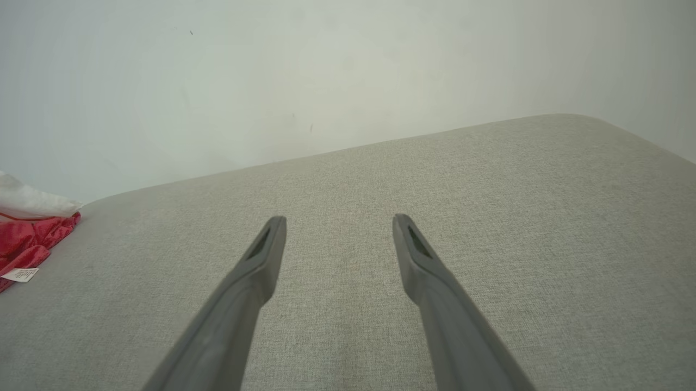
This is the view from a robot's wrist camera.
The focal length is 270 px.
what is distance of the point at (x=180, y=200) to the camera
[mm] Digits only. 423
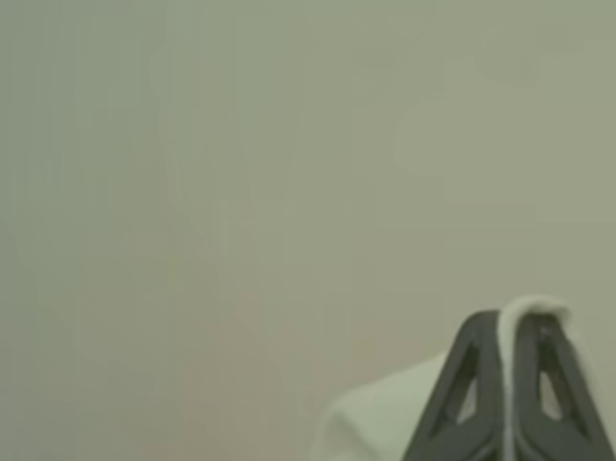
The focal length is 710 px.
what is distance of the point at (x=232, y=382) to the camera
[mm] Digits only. 355
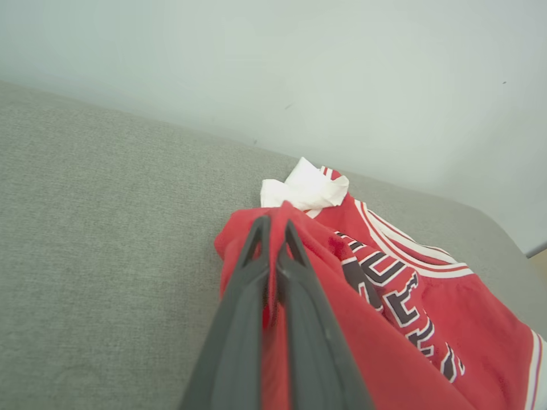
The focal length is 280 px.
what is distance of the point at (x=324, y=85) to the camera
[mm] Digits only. 496
